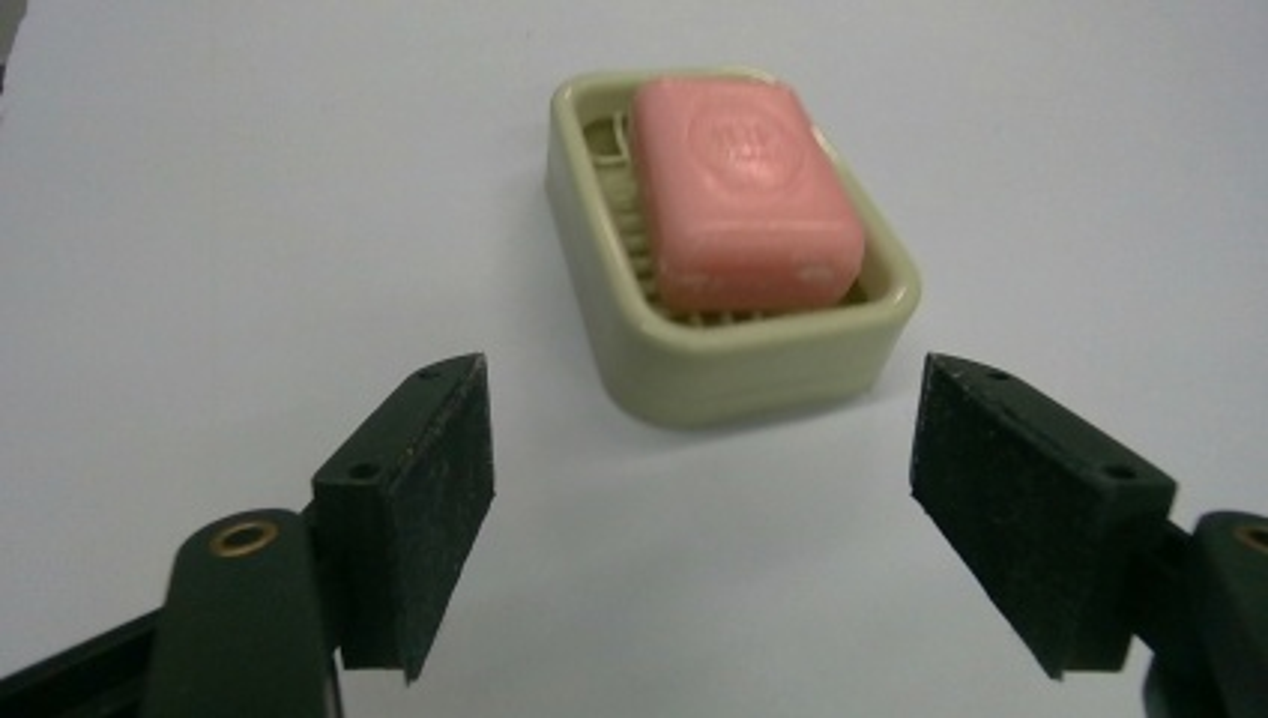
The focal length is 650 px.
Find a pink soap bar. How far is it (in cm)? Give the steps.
Pixel: (746, 195)
Endpoints: (641, 194), (844, 194)
Size in pixels = 844 - 641 = 203 px
Physical size ≈ 5.3 cm
Depth = focal length · physical size / size in pixels = 650 · 5.3 / 203 = 17.0 cm
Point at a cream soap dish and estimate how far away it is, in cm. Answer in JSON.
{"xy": [734, 372], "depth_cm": 16.1}
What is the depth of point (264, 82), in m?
0.253
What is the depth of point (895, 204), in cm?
24.5
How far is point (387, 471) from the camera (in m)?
0.068
